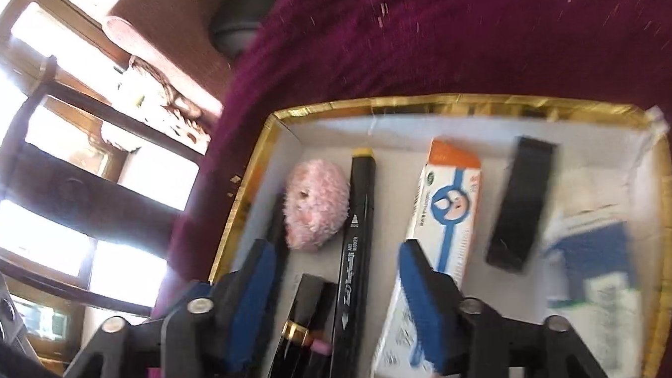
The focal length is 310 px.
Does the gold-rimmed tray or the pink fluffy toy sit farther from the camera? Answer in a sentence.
The pink fluffy toy is further away.
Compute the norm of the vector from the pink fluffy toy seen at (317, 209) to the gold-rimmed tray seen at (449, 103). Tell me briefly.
Around 3.6 inches, point to point.
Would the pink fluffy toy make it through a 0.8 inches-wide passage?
No.
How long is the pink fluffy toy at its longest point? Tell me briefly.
Around 2.2 inches long.
